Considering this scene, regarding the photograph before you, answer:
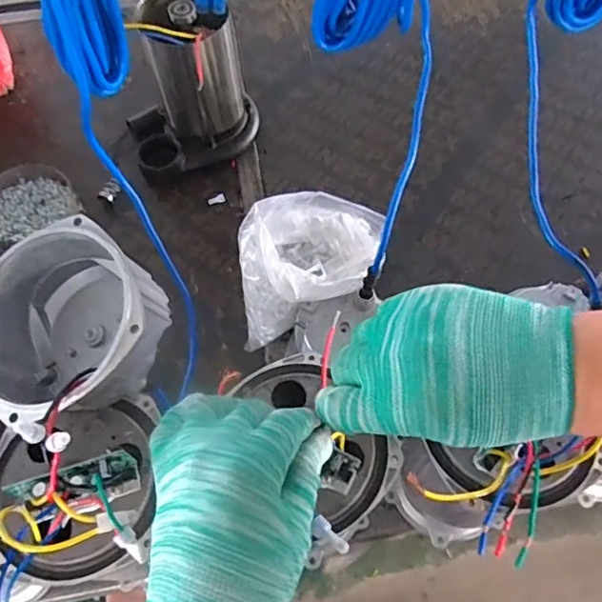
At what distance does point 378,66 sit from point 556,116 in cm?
31.8

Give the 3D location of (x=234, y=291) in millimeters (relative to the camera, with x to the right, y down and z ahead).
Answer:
(-90, -12, 726)

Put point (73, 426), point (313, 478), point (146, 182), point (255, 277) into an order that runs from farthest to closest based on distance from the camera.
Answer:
point (146, 182), point (255, 277), point (73, 426), point (313, 478)

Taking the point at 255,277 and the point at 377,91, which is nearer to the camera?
the point at 255,277

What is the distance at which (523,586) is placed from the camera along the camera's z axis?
1293 millimetres

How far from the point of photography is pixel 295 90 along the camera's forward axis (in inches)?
36.44

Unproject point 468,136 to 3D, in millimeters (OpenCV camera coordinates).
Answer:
(273, -269, 871)

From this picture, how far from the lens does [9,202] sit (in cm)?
79.9

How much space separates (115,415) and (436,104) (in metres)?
0.75

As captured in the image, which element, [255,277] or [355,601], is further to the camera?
[355,601]

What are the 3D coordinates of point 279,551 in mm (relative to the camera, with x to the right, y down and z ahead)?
(-11, 126, 268)

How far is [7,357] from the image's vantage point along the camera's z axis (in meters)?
0.41

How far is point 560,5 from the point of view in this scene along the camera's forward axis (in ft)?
1.75

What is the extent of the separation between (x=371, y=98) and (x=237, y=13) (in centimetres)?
33.4

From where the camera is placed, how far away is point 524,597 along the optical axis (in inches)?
50.54

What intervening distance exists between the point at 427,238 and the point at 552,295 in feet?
0.63

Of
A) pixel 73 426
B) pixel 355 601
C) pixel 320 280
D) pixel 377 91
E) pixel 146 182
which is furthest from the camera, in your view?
pixel 355 601

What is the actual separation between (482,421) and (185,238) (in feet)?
1.93

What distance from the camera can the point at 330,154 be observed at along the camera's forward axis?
2.775 ft

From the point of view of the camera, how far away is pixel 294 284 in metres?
0.56

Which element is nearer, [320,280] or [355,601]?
[320,280]

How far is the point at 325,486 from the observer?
0.38 m

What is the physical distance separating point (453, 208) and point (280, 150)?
287mm
